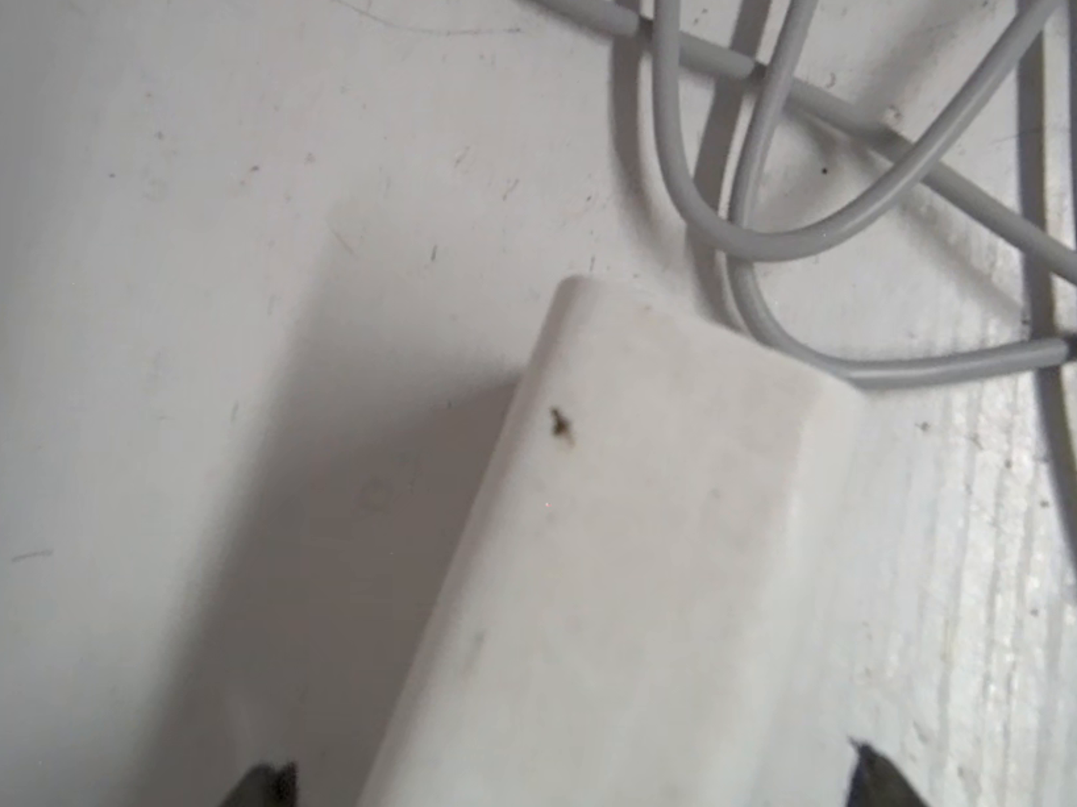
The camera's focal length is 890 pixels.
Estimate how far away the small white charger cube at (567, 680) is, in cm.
7.7
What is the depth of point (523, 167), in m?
0.139
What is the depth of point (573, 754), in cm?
7.6
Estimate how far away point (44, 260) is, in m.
0.131
